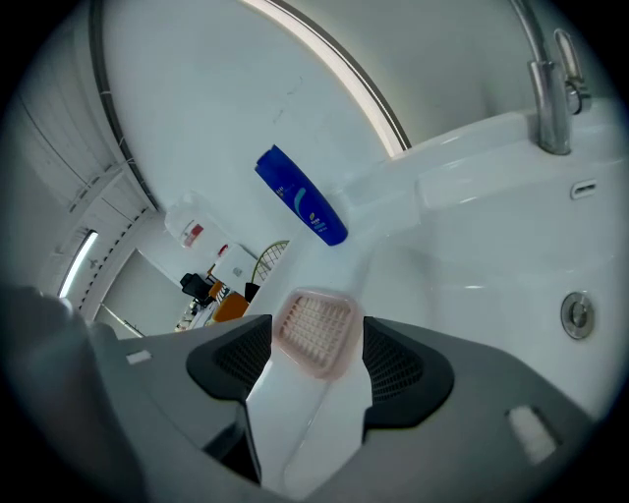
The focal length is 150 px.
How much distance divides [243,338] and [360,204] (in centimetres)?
27.9

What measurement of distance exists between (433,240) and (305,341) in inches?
7.36

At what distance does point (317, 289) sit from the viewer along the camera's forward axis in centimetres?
21.3

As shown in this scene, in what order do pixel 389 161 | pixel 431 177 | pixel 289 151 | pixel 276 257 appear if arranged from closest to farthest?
pixel 431 177 → pixel 389 161 → pixel 289 151 → pixel 276 257

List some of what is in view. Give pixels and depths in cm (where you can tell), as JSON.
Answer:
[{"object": "dish", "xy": [315, 332], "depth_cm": 15.8}, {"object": "faucet", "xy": [551, 88]}, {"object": "bottle", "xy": [301, 209], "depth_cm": 21.8}, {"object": "drain", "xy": [577, 312]}]

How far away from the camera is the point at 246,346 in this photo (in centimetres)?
6.3

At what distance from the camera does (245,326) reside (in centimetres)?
6.9

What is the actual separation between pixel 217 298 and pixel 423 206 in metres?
3.029

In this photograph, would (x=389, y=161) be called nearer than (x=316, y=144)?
Yes

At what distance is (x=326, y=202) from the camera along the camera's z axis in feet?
0.718

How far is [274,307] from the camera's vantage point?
0.250 metres

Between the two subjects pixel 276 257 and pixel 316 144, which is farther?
pixel 276 257

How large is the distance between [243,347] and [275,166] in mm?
198

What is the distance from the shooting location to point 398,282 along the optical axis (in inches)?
5.80

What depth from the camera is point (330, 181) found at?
31.1cm

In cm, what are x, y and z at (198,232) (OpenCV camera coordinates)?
(-80.8, -10.4, 85.6)

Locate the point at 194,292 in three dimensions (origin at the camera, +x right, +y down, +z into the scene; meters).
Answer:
(-2.656, 0.973, 2.625)

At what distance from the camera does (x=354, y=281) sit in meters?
0.185
